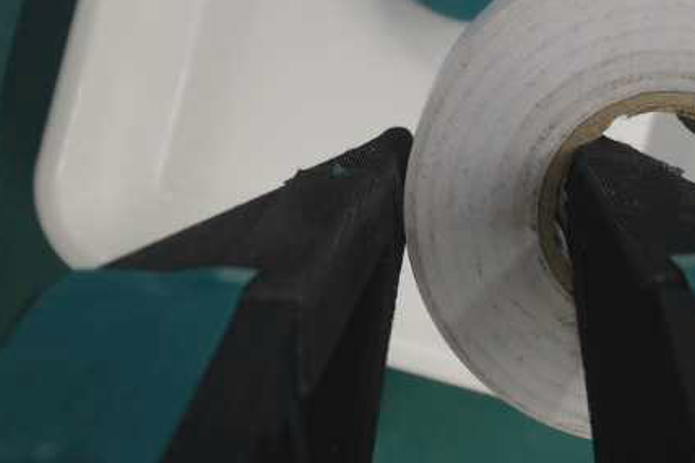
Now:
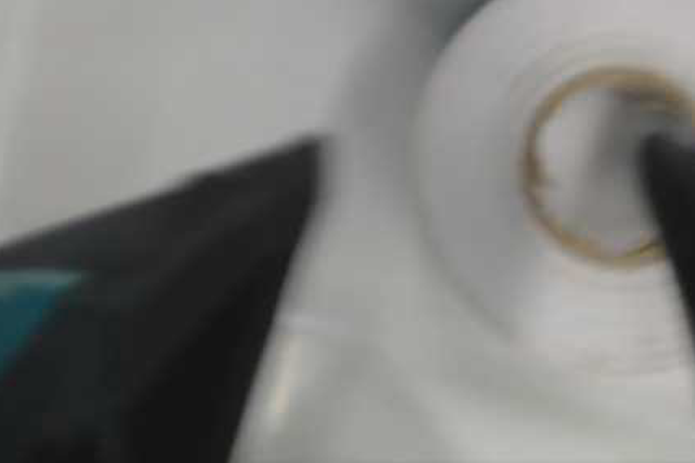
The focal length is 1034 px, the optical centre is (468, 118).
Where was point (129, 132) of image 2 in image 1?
[249, 130]
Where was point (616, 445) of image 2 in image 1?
hidden
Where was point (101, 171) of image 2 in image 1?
[231, 154]
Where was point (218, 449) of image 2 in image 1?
on the gripper
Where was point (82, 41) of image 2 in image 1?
[222, 75]
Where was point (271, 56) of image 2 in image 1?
[337, 84]
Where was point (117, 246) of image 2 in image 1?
on the gripper
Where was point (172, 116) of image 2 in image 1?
[276, 120]
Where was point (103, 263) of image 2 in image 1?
on the gripper
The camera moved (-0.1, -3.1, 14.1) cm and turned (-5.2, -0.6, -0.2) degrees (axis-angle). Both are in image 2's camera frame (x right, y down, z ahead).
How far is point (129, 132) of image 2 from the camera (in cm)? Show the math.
In image 1: (249, 130)
Lens distortion: small
With the camera's turn undone = (249, 130) rotated by (5.2, 0.6, 0.2) degrees = (260, 35)
Shift in x = 260 - 129 = 131 px
Pixels from centre = 260 - 468 = -208 px
Depth = (focal length * move right - pixels from centre * move ahead) / shift = (1034 * (-0.1) - (-208) * 14.1) / 131 = (-103.4 - (-2932.8)) / 131 = 2829.4 / 131 = 21.6 cm
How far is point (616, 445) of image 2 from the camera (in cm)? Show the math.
In image 1: hidden, so can't triangulate
Estimated depth ~ 21.9 cm
